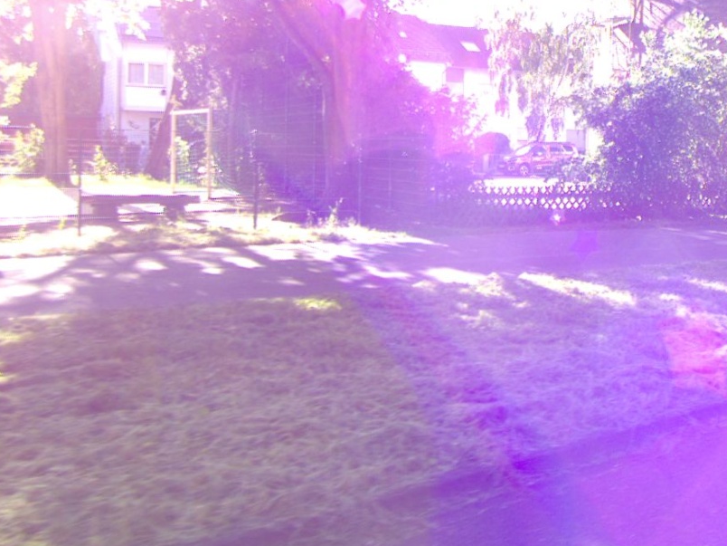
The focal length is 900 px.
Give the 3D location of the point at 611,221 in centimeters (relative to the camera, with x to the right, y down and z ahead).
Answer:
(442, -84, 1557)

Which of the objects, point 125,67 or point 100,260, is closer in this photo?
point 100,260

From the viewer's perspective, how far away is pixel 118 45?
1895 inches

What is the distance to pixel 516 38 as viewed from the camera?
5124 cm

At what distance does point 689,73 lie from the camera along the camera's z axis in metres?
17.0

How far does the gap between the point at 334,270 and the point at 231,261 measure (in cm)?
128

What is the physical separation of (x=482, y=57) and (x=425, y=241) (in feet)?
156

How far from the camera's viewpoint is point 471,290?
8.45 metres

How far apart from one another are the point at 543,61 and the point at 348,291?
148 ft

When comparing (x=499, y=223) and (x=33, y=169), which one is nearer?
(x=499, y=223)

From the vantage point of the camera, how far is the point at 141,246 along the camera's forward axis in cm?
1164

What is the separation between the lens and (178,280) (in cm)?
923

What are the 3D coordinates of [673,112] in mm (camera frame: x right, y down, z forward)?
(6133, -3003, 16961)

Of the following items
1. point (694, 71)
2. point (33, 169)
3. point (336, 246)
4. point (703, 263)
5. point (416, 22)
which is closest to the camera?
point (703, 263)

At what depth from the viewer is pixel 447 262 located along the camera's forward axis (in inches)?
415

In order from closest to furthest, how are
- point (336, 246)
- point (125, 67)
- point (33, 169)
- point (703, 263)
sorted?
point (703, 263)
point (336, 246)
point (33, 169)
point (125, 67)

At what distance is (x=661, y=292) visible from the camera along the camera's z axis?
8.28 meters

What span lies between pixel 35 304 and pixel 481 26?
57.3 metres

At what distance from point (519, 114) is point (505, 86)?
5.29 m

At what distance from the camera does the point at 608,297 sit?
808 cm

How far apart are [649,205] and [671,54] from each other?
3199mm

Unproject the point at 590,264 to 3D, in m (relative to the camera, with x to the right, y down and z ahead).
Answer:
(2.57, -0.07, 9.96)

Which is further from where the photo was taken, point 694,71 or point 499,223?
point 694,71
